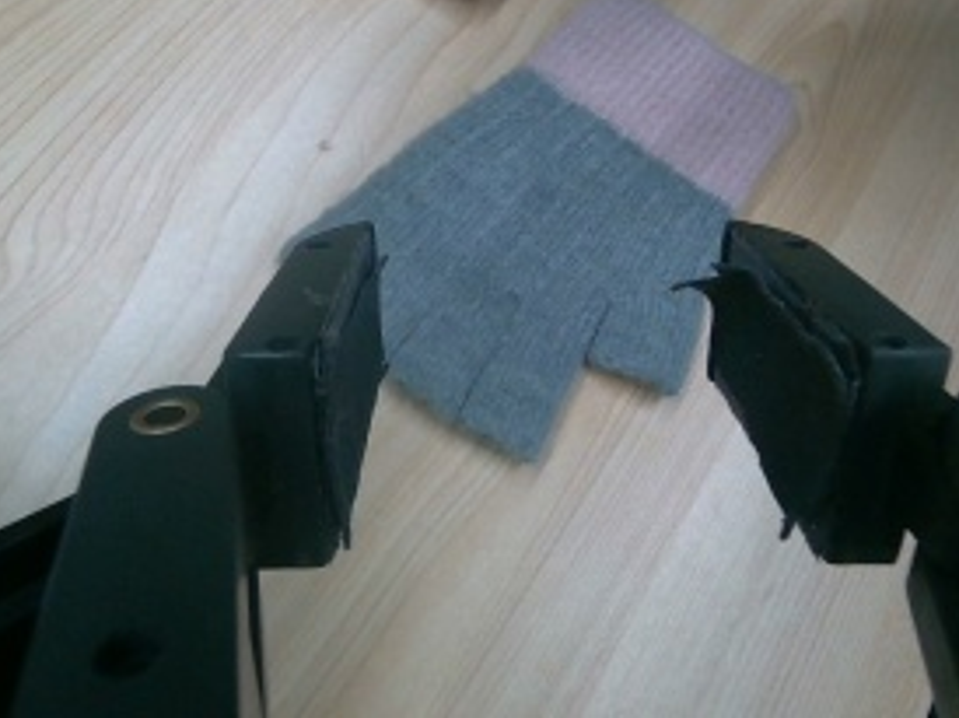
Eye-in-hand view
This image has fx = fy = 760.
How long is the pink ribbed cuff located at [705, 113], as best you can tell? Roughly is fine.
8 cm
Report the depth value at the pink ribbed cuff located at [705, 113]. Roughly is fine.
26 cm
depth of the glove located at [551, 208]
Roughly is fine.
23 cm
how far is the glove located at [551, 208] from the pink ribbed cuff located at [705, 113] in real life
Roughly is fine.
7 cm
